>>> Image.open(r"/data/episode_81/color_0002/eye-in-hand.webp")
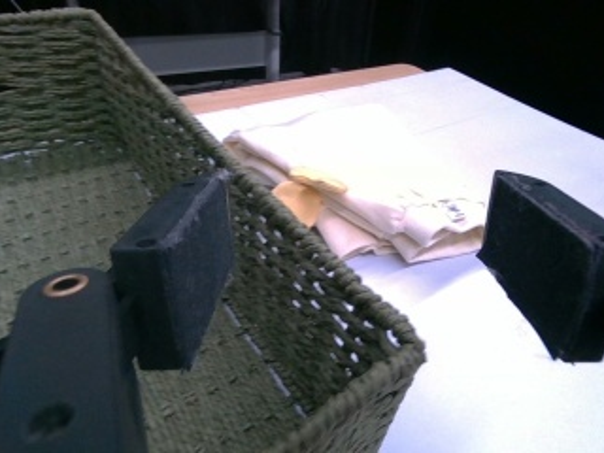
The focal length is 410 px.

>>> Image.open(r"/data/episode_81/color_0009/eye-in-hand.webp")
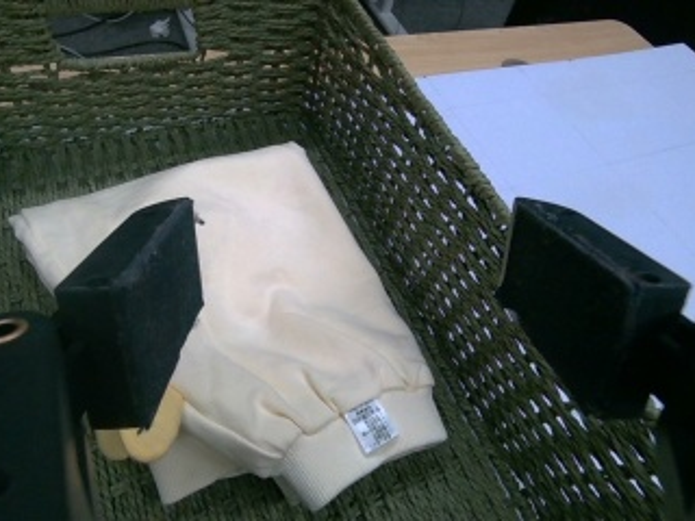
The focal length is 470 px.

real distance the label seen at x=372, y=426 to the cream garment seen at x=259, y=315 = 7.9 cm
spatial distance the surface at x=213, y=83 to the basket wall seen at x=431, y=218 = 18.5 cm
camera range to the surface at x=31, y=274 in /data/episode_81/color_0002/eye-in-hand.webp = 27.8 cm
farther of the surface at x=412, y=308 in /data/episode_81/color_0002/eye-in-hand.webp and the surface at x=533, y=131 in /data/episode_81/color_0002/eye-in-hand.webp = the surface at x=533, y=131 in /data/episode_81/color_0002/eye-in-hand.webp
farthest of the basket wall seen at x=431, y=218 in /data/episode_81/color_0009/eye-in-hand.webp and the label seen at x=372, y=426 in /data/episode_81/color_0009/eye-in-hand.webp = the basket wall
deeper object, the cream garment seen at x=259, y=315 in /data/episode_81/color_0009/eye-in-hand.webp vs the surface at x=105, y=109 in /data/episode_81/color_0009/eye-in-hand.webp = the surface at x=105, y=109 in /data/episode_81/color_0009/eye-in-hand.webp
